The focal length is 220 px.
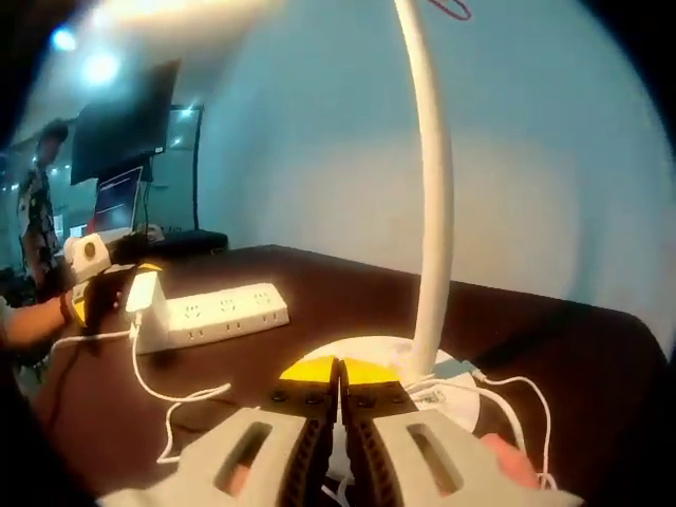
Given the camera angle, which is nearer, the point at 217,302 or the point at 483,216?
the point at 217,302

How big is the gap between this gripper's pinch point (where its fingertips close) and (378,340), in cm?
7.6

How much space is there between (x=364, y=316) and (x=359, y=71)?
60.3 centimetres

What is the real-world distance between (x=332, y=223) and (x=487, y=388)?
547 mm

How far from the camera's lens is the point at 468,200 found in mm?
349

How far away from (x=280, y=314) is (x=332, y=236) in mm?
403

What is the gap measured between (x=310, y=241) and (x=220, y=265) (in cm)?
28.7

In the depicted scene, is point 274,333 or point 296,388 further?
point 274,333

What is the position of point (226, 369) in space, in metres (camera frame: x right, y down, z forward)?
(-0.102, 0.102, 0.162)

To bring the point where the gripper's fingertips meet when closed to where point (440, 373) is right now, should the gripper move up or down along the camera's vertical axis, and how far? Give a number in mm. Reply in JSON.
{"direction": "down", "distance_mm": 35}

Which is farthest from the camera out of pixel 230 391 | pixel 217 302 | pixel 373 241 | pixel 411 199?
pixel 373 241

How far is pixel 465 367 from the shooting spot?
0.474 feet

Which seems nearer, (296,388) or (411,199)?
(296,388)

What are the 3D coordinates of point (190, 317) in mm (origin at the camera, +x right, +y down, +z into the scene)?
(-161, 67, 195)

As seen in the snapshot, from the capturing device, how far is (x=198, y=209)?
2061mm

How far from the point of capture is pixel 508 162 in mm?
278

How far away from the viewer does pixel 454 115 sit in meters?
0.325

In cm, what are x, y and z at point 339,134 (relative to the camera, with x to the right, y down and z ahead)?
(-0.1, -32.6, 54.1)

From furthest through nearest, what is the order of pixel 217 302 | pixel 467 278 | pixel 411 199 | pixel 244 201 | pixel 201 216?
pixel 201 216 → pixel 244 201 → pixel 411 199 → pixel 467 278 → pixel 217 302

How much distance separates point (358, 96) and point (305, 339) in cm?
56.7

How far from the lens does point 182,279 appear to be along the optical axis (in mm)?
410

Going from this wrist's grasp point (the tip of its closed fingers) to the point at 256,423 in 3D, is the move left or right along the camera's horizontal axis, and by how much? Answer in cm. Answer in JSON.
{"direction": "left", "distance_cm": 3.5}

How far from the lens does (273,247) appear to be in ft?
2.612

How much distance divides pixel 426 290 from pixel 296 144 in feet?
2.339

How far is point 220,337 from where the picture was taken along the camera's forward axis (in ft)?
0.668

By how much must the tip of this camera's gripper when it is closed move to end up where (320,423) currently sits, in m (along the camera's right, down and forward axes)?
(-0.017, -0.005, -0.075)

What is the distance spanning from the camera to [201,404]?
116mm
